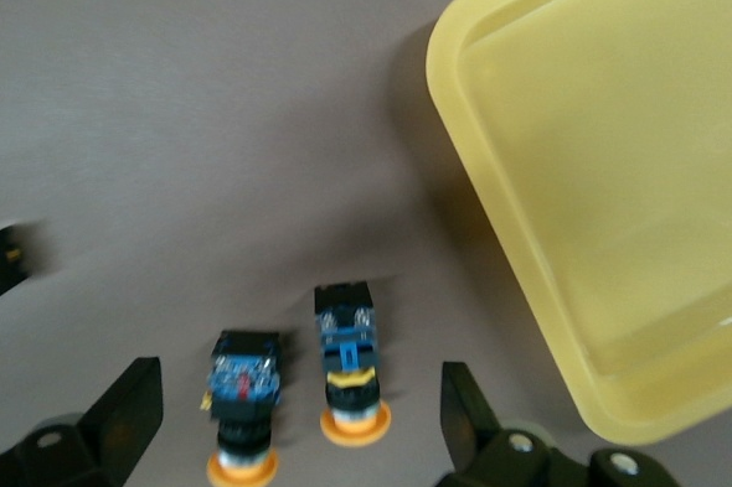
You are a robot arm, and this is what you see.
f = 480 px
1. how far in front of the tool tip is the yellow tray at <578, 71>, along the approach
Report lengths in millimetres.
It's 95 millimetres.
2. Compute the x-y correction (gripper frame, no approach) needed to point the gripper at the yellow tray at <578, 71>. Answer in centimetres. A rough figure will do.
Aligning the claw with the yellow tray at <578, 71> in the gripper frame takes 14 centimetres to the right and 11 centimetres up.
